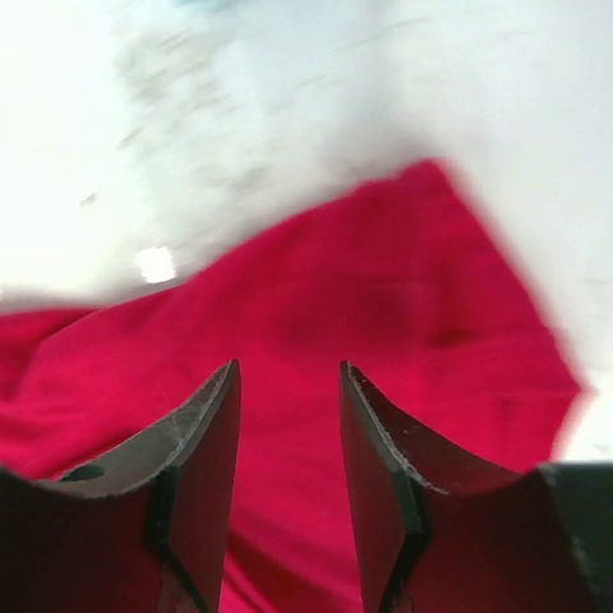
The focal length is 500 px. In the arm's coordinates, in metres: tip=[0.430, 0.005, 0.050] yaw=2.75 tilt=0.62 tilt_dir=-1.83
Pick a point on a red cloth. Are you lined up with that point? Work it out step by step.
Red cloth: at (397, 294)
Going straight down, the gripper lands at: (295, 349)
Gap right in the picture: about 0.036 m
Gap up in the picture: about 0.018 m
Picture right, in the arm's axes = (cos(yaw), sin(yaw)) = (cos(2.75), sin(2.75)) = (-0.924, 0.382)
Picture up, in the arm's axes = (-sin(yaw), cos(yaw)) = (-0.382, -0.924)
Move = gap right * picture right + gap up * picture up = 0.036 * (-0.924, 0.382) + 0.018 * (-0.382, -0.924) = (-0.040, -0.003) m
New position = tip + move = (0.430, 0.005) + (-0.040, -0.003) = (0.390, 0.002) m
Distance to move = sqrt((-0.040)^2 + (-0.003)^2) = 0.040 m
Lined up (within 0.02 m)? 0.040 >= 0.02, so no
